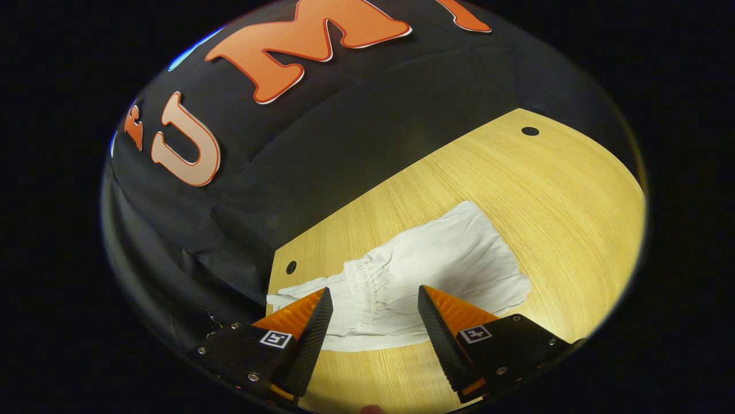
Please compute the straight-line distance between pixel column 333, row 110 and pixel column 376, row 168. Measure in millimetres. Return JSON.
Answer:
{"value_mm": 208}
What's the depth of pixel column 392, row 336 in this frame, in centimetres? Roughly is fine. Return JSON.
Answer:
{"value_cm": 23}
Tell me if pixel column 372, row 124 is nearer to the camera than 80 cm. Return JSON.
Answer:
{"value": true}
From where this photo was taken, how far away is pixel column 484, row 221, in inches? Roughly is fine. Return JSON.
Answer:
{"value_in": 10}
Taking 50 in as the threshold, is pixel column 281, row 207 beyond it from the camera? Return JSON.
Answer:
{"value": false}
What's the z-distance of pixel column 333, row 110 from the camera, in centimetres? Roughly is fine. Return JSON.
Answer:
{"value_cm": 32}
